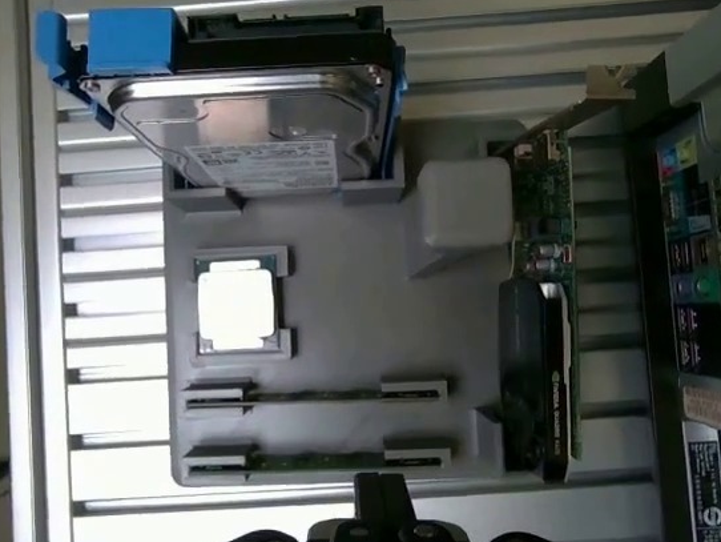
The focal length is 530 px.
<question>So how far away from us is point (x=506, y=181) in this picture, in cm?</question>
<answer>17.1 cm</answer>
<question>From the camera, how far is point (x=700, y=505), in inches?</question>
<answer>11.3 in</answer>
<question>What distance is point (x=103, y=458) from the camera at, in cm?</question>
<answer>30.2 cm</answer>
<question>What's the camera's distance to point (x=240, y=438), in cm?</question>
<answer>29.8 cm</answer>
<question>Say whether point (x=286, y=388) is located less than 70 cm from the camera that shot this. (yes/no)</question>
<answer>yes</answer>
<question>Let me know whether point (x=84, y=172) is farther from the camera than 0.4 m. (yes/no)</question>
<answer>no</answer>
